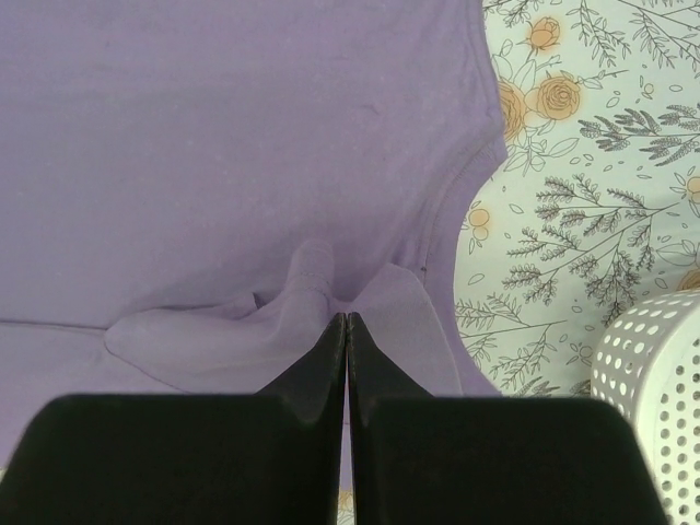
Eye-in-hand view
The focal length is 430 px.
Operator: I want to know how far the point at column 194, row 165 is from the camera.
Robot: 10.6 inches
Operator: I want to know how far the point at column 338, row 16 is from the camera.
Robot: 10.3 inches
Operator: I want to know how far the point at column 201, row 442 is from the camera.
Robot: 1.3 inches
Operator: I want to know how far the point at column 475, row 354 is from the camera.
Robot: 11.0 inches
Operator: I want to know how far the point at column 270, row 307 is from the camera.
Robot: 10.4 inches
